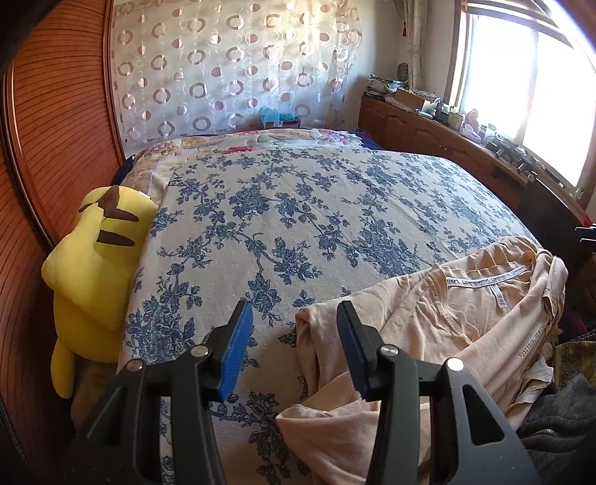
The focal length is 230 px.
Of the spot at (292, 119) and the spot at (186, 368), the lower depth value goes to the spot at (186, 368).
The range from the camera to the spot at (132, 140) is 4.9 feet.
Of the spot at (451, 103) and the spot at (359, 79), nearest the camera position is the spot at (451, 103).
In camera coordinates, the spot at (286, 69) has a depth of 5.1 feet.
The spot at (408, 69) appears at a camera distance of 4.9 feet.
